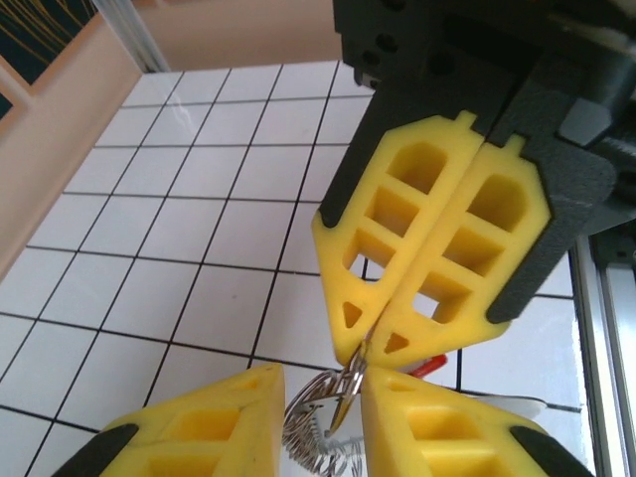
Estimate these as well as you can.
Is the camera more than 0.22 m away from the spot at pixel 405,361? No.
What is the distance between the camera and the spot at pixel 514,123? About 0.082 m.
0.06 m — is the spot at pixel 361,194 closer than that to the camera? No.
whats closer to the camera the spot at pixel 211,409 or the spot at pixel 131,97 The spot at pixel 211,409.
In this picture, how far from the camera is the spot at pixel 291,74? About 0.655 m.
